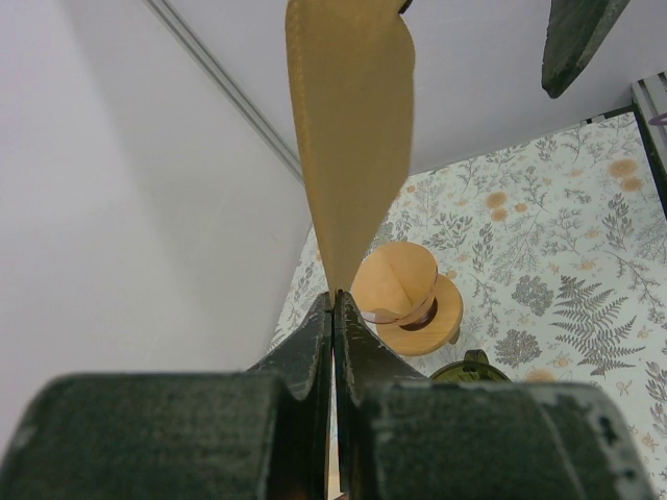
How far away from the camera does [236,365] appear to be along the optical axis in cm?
80.1

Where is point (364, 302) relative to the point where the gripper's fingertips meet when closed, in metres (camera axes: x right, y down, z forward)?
(0.032, 0.043, 0.349)

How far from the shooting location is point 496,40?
0.732m

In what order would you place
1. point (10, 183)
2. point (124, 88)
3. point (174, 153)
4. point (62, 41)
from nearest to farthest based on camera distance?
point (10, 183) < point (62, 41) < point (124, 88) < point (174, 153)

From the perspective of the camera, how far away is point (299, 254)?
40.28 inches

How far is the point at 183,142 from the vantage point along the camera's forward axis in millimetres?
799

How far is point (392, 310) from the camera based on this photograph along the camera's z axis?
0.505 metres

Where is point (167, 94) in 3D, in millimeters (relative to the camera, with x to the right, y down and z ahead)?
(-334, -304, 786)

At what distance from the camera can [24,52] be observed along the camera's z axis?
1.934ft

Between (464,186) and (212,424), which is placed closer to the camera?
(212,424)

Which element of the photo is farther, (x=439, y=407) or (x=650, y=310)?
(x=650, y=310)

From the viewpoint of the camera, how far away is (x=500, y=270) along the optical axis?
67.2 cm

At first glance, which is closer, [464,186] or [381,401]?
[381,401]

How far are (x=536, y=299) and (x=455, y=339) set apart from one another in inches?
5.28

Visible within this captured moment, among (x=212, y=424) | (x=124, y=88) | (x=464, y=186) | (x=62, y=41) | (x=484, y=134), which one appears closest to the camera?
(x=212, y=424)

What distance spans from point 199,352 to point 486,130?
74.0 cm

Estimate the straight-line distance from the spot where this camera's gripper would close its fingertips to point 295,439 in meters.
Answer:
0.101

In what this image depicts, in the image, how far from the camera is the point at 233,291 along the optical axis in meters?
0.833

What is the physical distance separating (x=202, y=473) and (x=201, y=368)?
772 mm

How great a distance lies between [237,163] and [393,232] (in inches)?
14.95

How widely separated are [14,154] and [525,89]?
0.867 m

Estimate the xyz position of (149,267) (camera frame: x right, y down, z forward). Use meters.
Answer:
(-0.324, 0.027, 0.692)

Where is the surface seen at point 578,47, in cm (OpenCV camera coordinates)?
(6.5, -5.6, 11.0)

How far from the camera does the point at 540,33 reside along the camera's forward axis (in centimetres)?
71.1

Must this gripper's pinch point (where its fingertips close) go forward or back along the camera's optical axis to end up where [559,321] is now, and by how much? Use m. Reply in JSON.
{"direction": "forward", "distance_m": 0.421}

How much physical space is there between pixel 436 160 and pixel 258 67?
44.7 centimetres

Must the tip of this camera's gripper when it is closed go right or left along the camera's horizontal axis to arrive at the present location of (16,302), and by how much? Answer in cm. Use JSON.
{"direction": "left", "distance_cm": 42.0}
